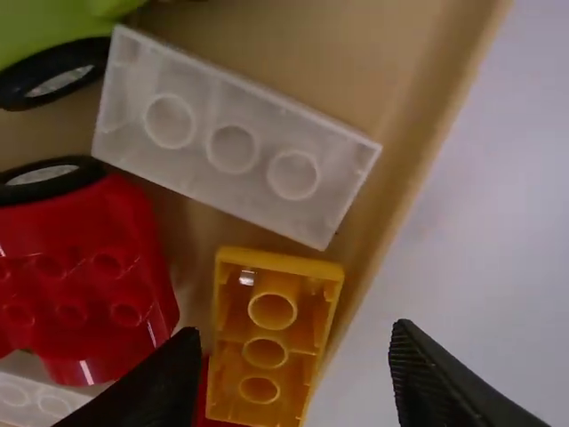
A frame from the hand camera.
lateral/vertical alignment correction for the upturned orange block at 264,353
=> Left: 0.009 m; down: 0.011 m
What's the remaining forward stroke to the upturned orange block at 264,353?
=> Approx. 0.007 m
